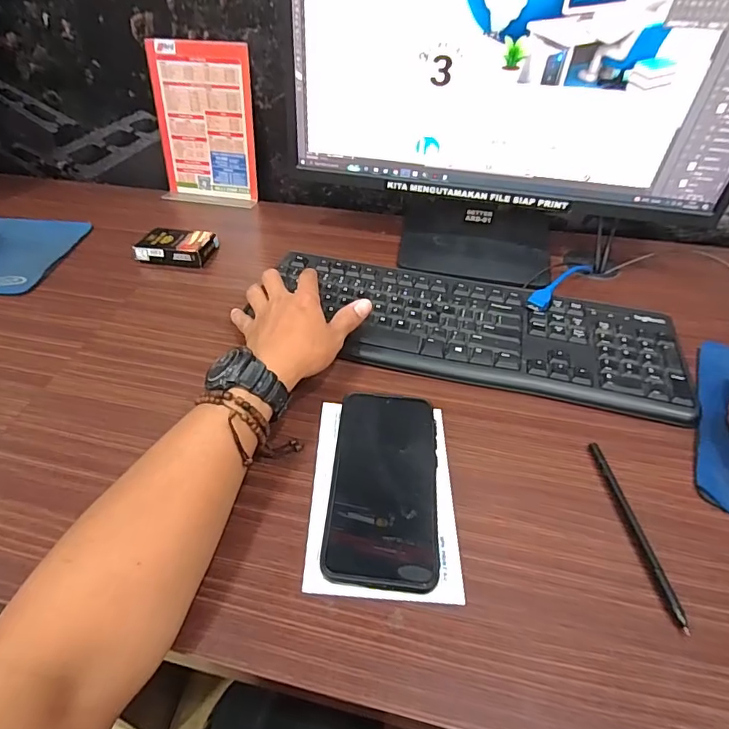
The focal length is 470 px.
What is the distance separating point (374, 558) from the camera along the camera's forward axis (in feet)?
1.065

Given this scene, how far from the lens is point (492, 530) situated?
35.6cm

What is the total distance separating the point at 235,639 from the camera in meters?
0.294

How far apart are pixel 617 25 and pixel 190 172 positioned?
0.582 meters

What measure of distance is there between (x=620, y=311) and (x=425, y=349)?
228 millimetres

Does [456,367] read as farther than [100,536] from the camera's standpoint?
Yes

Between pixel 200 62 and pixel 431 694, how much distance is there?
74.7 cm

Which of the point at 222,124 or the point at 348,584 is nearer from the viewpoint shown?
the point at 348,584

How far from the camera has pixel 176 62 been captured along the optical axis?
623mm

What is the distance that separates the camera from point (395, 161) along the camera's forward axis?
22.35 inches

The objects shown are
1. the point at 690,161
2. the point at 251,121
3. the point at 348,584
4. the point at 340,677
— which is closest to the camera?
the point at 340,677

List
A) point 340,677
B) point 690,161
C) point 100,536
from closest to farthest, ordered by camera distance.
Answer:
point 100,536
point 340,677
point 690,161

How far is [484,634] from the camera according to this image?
0.307 meters

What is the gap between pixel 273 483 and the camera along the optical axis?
0.373 metres

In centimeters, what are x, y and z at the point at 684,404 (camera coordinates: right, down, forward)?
(27.9, 3.3, 43.3)

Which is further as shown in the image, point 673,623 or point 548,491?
point 548,491

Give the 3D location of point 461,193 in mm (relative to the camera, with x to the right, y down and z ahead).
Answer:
(118, -212, 579)

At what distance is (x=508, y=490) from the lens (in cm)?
37.9

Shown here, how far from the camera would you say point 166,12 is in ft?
1.930

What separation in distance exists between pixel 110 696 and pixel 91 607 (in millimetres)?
48

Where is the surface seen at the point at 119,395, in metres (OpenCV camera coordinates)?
(-0.234, 0.029, 0.431)

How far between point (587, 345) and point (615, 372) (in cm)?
4.0

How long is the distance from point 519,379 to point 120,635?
1.207 ft
